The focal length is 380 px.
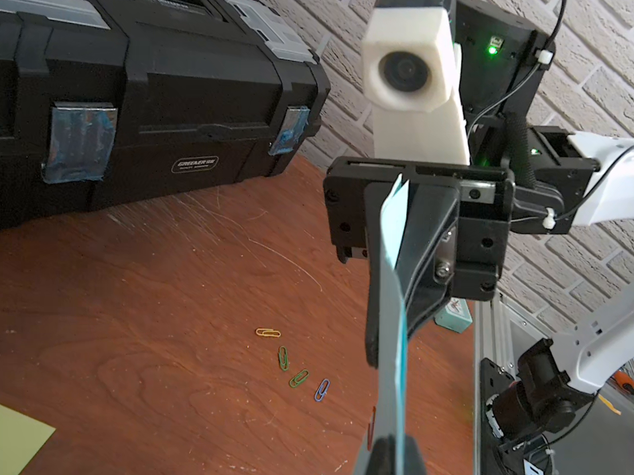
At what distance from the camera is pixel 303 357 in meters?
0.451

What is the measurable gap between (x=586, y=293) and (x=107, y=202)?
79.5cm

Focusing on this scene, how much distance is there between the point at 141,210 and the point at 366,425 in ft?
1.102

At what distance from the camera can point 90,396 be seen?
1.141 ft

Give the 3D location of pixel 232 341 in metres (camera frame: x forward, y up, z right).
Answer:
(0.427, -0.101, -0.081)

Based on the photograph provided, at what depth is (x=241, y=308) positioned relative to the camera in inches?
18.02

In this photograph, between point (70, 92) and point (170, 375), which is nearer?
point (70, 92)

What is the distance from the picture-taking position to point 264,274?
0.502 m

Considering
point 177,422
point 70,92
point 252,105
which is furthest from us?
point 252,105

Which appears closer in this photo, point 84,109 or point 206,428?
point 84,109

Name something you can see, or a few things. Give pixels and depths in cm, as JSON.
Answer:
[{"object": "thin light blue paper sheet", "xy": [393, 382], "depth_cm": 8.7}]

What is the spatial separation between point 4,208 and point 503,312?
72.3cm

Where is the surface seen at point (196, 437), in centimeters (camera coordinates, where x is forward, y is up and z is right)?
(35.7, -15.8, -9.6)

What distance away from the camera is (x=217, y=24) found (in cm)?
45.7

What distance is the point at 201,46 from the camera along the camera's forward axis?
1.347 ft

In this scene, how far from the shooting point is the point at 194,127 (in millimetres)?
435

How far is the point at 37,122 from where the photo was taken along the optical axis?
33.1cm

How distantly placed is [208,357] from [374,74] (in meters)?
0.316
